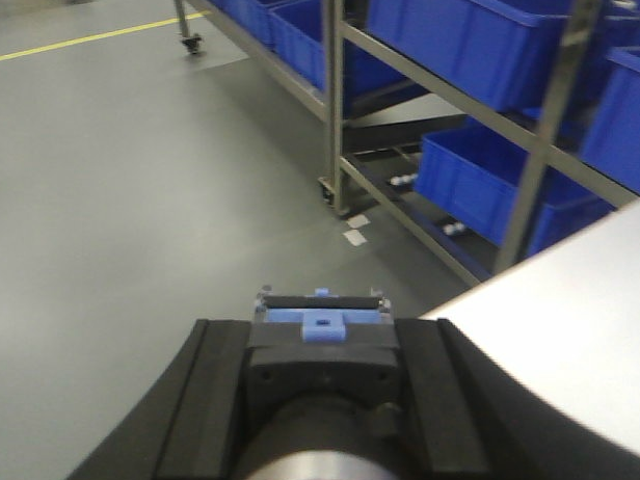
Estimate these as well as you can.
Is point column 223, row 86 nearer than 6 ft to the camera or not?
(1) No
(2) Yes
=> 1
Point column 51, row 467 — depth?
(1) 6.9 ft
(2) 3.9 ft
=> 2
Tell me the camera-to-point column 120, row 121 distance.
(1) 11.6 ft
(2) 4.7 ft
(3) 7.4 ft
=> 3
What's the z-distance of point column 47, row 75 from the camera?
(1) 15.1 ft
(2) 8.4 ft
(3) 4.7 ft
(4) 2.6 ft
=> 2
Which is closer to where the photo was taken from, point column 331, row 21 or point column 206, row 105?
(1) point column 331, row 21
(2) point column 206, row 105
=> 1
